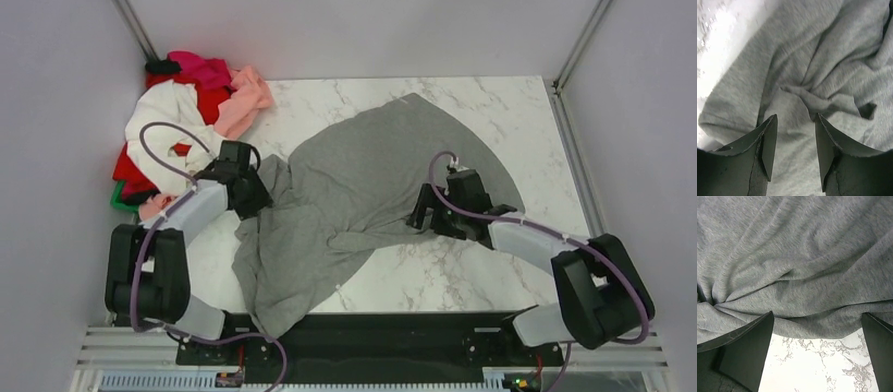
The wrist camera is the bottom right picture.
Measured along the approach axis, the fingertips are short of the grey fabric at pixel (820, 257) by 0.04m.
